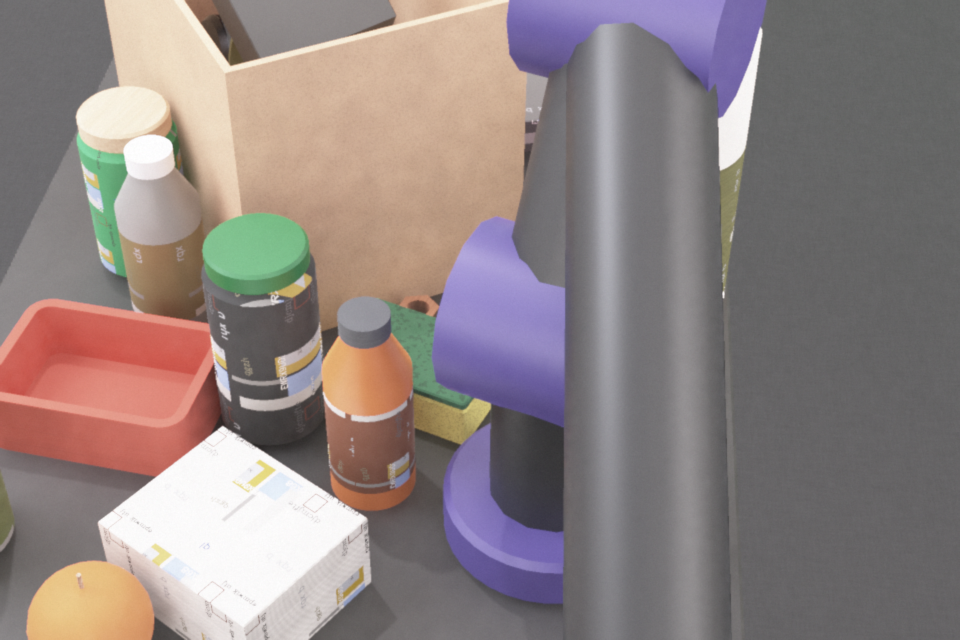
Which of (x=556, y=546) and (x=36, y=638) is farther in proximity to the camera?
(x=556, y=546)

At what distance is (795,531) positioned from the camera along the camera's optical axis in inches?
74.98

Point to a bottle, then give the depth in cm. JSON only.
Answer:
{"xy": [369, 409], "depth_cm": 88.3}

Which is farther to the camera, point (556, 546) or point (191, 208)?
point (191, 208)

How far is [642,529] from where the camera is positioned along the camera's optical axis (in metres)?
0.67

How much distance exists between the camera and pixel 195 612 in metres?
0.84

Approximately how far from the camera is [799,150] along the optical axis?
250.8 centimetres

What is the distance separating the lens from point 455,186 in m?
1.04

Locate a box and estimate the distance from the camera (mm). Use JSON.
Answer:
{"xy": [239, 546], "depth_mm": 846}

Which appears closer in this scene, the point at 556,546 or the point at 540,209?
the point at 540,209

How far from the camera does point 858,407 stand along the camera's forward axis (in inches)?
81.38

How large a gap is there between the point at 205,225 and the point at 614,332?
1.511ft

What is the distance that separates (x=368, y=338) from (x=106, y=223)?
0.960 ft

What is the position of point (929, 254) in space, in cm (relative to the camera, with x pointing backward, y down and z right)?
(-231.0, -9.8, 67.0)

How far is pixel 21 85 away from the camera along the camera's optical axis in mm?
2636

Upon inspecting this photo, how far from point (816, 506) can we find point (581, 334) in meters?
1.30

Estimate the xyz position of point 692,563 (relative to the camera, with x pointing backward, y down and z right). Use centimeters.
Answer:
(-67.0, 10.5, 9.2)

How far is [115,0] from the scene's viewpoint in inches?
44.61

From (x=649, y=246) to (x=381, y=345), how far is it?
216mm
